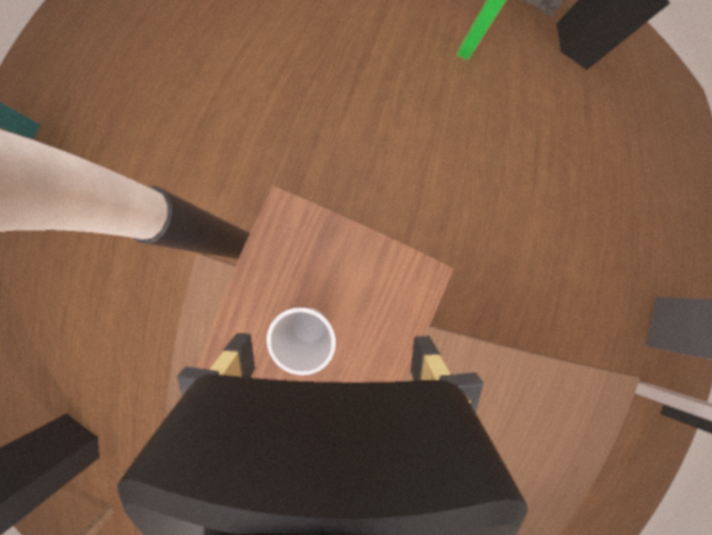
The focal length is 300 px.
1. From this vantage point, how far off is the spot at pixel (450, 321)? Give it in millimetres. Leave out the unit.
1153
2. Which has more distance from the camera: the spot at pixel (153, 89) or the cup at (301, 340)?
spot at pixel (153, 89)
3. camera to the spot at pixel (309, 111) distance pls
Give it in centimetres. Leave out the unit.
113.5
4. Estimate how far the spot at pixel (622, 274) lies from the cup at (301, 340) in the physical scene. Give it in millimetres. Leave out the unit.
1840
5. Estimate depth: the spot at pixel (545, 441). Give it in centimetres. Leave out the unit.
42.5
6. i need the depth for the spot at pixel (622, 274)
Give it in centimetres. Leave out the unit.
123.9
